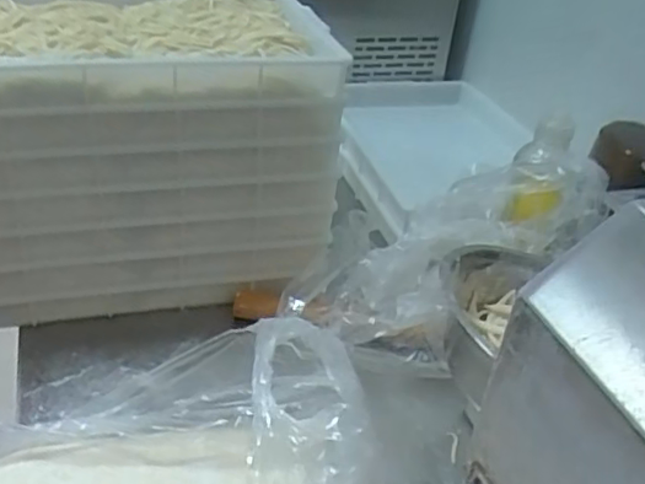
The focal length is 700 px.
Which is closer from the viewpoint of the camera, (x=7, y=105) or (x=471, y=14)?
(x=7, y=105)

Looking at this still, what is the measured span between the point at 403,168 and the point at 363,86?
18.4 cm

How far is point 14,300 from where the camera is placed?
716 mm

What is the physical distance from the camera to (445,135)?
3.958 feet

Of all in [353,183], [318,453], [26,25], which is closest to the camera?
[318,453]

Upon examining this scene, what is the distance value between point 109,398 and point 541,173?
522 mm

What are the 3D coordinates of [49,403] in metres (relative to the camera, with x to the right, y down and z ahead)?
(-0.266, 0.158, 0.671)

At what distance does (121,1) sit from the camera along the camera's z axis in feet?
2.729

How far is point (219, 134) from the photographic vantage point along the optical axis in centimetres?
69.1

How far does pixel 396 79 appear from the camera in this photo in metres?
1.356

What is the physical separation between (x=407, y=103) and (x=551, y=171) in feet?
1.693

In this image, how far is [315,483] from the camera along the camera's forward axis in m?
0.421

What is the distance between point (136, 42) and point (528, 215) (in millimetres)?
461

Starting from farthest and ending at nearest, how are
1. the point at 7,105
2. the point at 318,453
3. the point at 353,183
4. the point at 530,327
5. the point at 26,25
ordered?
the point at 353,183, the point at 26,25, the point at 7,105, the point at 318,453, the point at 530,327

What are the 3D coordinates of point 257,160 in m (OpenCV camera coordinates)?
(-0.067, -0.084, 0.718)

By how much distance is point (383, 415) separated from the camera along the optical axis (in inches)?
28.47

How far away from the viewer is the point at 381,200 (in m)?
1.018

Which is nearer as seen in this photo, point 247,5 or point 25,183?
point 25,183

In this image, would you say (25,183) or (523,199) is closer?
(25,183)

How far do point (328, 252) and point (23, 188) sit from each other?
348mm

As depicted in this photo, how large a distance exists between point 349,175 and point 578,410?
83.2 cm

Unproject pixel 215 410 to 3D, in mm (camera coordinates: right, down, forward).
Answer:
(-95, 150, 622)

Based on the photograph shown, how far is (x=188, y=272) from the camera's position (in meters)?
0.773
